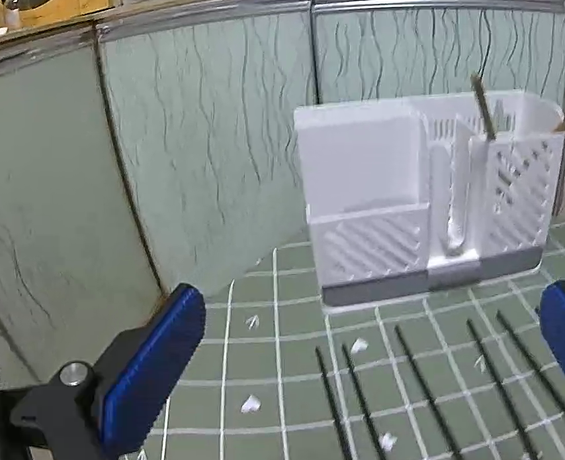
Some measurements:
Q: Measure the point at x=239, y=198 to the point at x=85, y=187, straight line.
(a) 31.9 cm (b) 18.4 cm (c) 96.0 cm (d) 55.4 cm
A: a
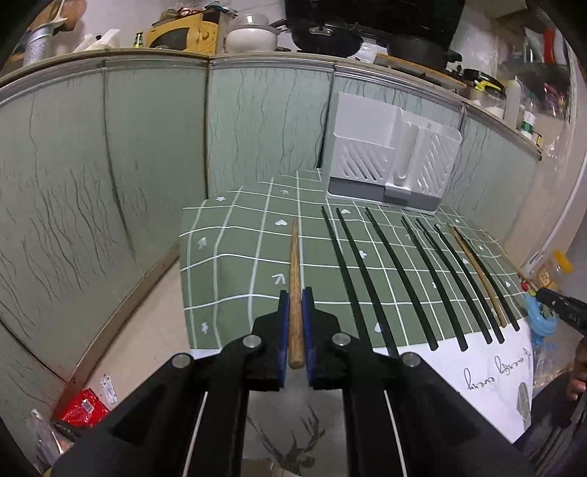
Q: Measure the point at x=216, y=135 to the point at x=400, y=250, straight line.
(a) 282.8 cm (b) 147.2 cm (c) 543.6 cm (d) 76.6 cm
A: d
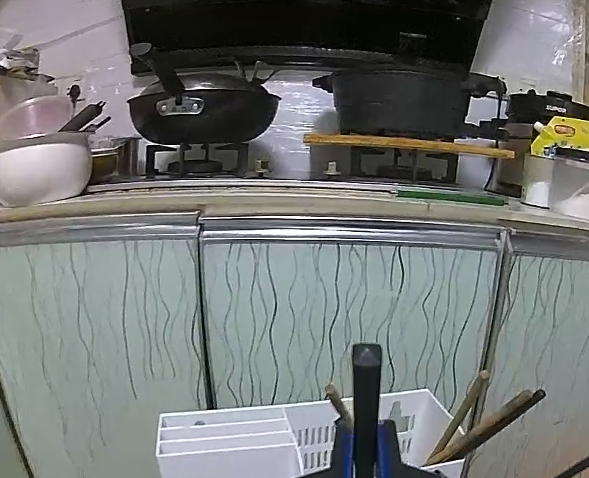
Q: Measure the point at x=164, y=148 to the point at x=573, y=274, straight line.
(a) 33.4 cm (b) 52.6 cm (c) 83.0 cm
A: c
